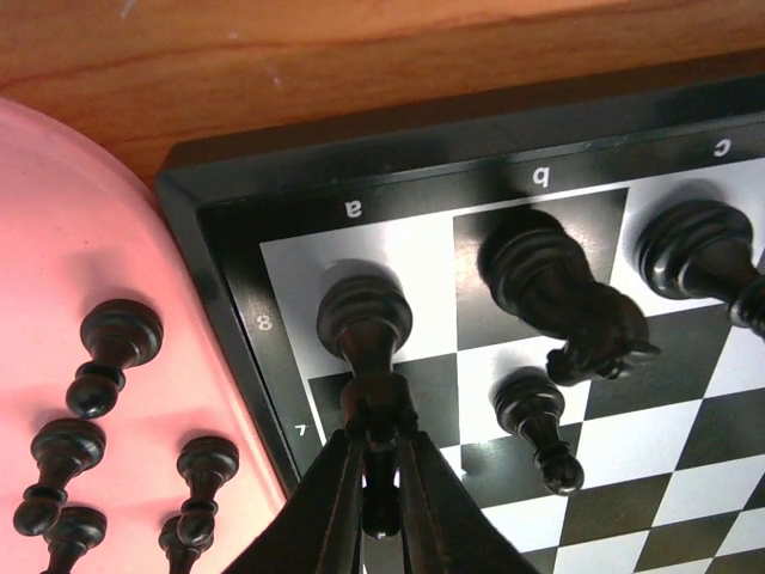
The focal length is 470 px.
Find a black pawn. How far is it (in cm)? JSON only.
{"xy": [121, 334], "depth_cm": 9.2}
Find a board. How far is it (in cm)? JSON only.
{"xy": [667, 439], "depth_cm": 12.5}
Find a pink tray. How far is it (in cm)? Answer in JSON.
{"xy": [86, 242], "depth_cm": 8.8}
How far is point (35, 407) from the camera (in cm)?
10.9
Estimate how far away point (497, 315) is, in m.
0.093
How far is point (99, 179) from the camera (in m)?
0.070
